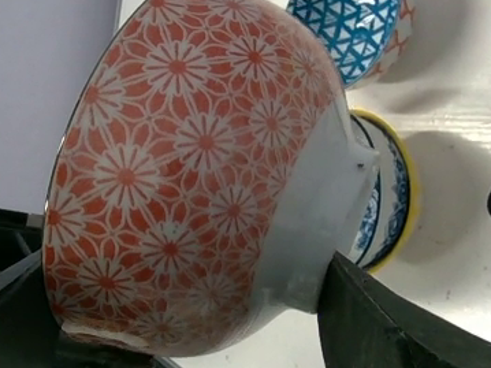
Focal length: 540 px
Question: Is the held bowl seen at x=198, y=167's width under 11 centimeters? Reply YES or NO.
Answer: YES.

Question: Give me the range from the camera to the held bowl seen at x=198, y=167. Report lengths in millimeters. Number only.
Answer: 111

